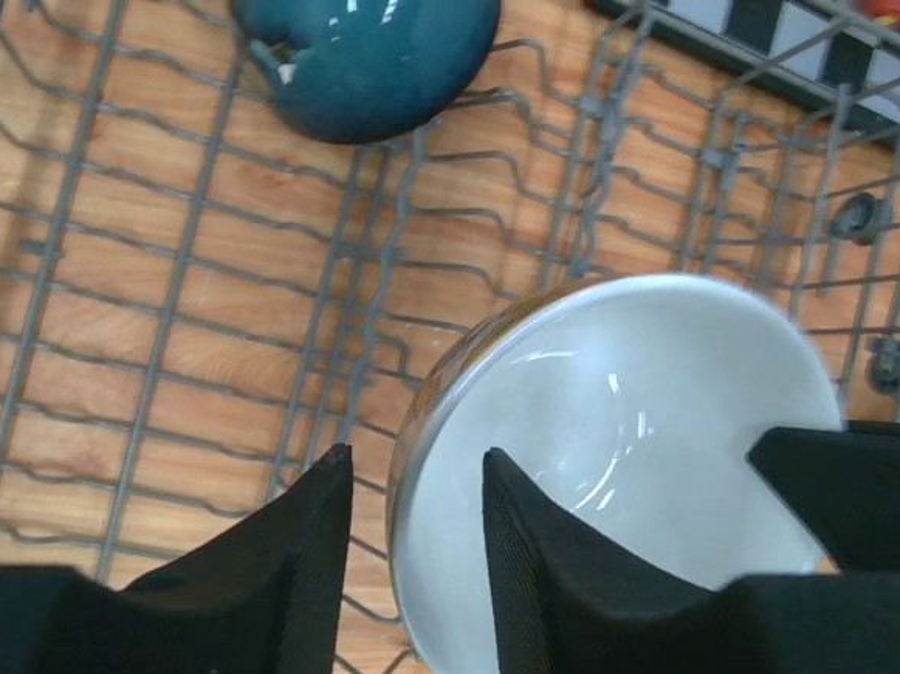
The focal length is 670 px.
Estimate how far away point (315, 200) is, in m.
0.344
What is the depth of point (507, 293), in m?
0.371
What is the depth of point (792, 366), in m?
0.158
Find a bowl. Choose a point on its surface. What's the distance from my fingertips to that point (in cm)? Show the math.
Where the fingertips would meet: at (414, 462), depth ≈ 14.9 cm
Bowl: at (626, 380), depth ≈ 19.1 cm
Ahead = object depth - fingertip depth = 19.1 - 14.9 = 4.2 cm
Right of the fingertips ≈ 6.0 cm
Down from the fingertips ≈ -1.8 cm
Distance = √(ahead² + right² + down²) = √(4.2² + 6.0² + (-1.8)²) = 7.5 cm
